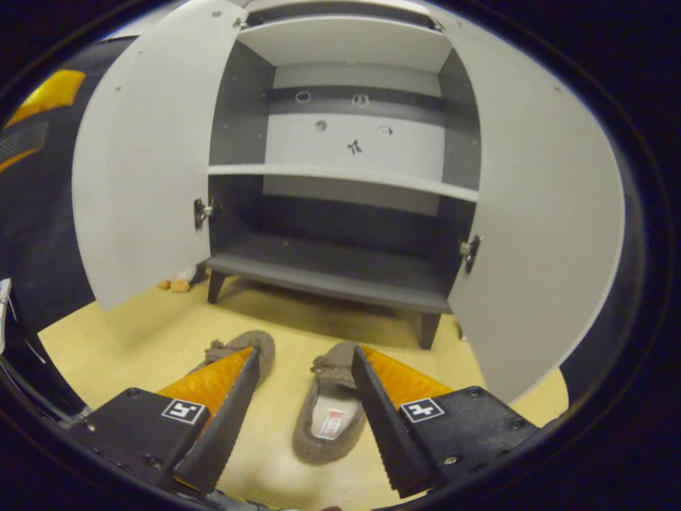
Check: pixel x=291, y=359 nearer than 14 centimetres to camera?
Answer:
No
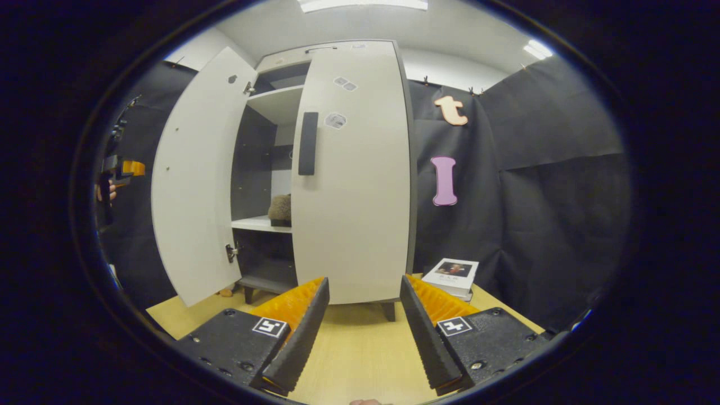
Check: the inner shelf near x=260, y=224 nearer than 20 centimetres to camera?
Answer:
No
